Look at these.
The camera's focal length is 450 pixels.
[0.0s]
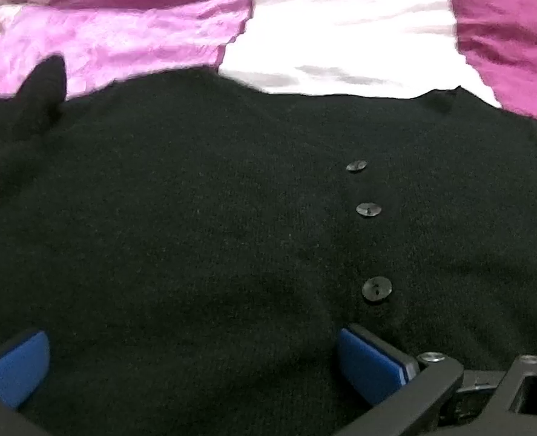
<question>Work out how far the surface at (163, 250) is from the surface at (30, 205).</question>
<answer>approximately 8.2 centimeters</answer>
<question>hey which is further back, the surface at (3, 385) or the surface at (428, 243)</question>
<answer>the surface at (428, 243)</answer>
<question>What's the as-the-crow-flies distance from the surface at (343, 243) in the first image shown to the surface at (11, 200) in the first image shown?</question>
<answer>approximately 17.1 centimeters</answer>
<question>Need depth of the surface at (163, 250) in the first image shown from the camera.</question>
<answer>approximately 19.1 centimeters</answer>
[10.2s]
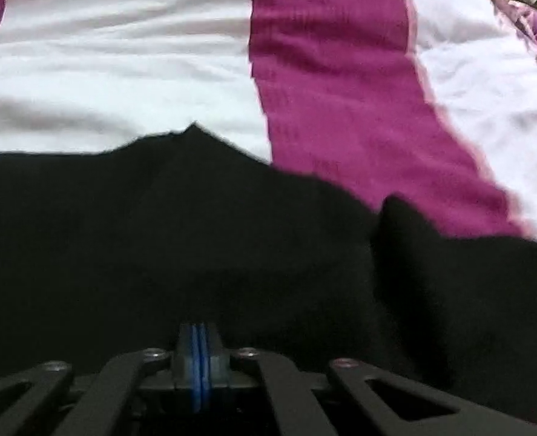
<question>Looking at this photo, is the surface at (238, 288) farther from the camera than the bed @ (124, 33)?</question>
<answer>no</answer>
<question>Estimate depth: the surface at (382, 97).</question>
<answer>approximately 41.9 centimeters</answer>
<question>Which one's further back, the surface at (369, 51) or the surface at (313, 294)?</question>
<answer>the surface at (369, 51)</answer>
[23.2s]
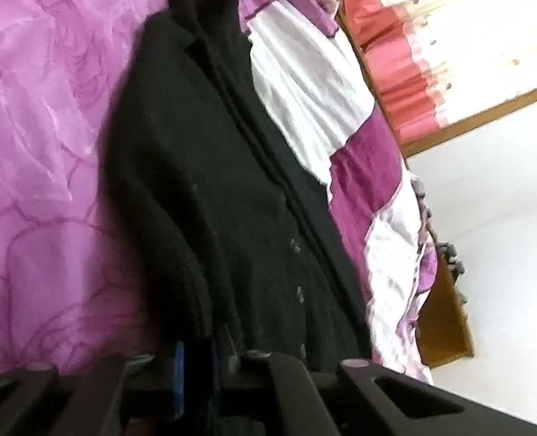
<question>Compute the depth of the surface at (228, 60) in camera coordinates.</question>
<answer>approximately 37.5 centimeters</answer>
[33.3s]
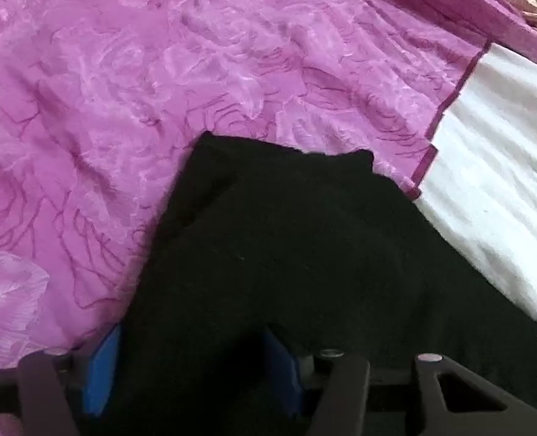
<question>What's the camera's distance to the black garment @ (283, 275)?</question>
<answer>approximately 18.7 centimeters</answer>
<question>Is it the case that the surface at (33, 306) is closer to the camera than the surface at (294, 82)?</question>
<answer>yes</answer>
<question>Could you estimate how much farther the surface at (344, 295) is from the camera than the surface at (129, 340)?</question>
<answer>approximately 4.4 centimeters</answer>
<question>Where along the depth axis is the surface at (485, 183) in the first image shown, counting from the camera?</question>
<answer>approximately 26.6 centimeters</answer>
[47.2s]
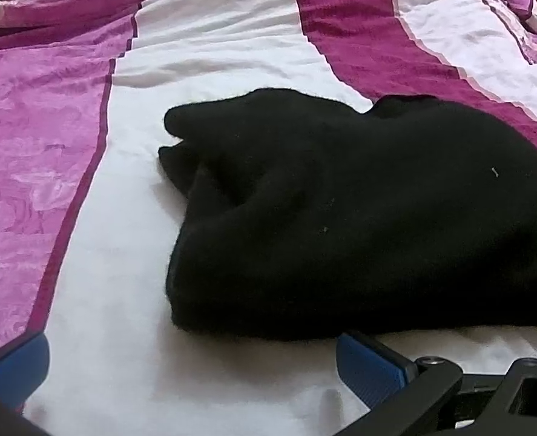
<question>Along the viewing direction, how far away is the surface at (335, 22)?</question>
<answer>approximately 71.9 centimeters</answer>
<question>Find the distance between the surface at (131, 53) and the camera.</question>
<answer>approximately 67.4 centimeters</answer>
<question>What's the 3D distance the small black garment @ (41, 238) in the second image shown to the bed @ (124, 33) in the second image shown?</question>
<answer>approximately 30.7 centimeters</answer>
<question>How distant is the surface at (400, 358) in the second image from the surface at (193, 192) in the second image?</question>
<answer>approximately 12.8 centimeters</answer>
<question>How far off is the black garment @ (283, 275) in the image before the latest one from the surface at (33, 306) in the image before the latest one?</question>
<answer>approximately 10.4 centimeters</answer>
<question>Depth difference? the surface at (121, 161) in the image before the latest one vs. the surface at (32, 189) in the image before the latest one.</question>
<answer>approximately 3.5 centimeters</answer>
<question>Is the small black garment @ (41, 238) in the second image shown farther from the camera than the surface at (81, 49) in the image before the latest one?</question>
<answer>no</answer>
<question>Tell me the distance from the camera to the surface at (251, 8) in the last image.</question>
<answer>approximately 73.5 centimeters</answer>
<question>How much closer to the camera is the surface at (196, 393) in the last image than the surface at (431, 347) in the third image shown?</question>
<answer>239.8 centimeters</answer>
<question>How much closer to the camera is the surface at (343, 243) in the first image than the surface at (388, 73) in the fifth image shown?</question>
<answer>36.4 centimeters</answer>
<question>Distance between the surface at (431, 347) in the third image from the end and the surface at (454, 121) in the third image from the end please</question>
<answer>approximately 153.2 centimeters</answer>
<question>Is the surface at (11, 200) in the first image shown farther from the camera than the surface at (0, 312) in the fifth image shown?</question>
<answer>yes</answer>
